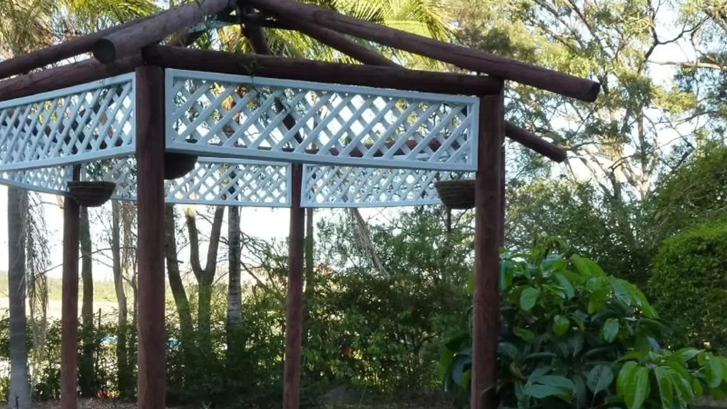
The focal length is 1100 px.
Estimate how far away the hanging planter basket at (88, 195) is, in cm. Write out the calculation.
Opposite edges: (67, 194), (114, 193)
Physical size ≈ 30.1 cm
Size in the image = √((114 − 67)² + (194 − 193)²) = 47 px
Depth = focal length × physical size ÷ size in the image = 1100 × 30.1 ÷ 47 = 704.5 cm
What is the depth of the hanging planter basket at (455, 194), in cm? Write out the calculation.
Opposite edges: (434, 187), (476, 187)
Physical size ≈ 23.1 cm
Size in the image = 476 − 434 = 42 px
Depth = focal length × physical size ÷ size in the image = 1100 × 23.1 ÷ 42 = 605.0 cm
